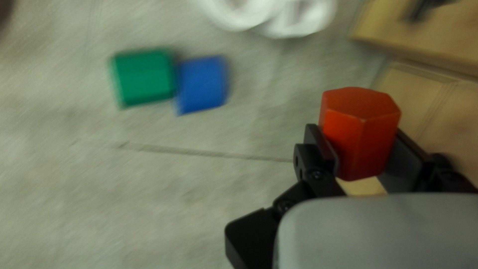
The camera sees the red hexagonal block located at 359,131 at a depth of 5.2 in.
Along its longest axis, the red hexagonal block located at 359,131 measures 2.1 in.
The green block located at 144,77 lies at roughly 7.4 in from the camera.
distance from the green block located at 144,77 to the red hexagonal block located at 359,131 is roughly 5.7 in
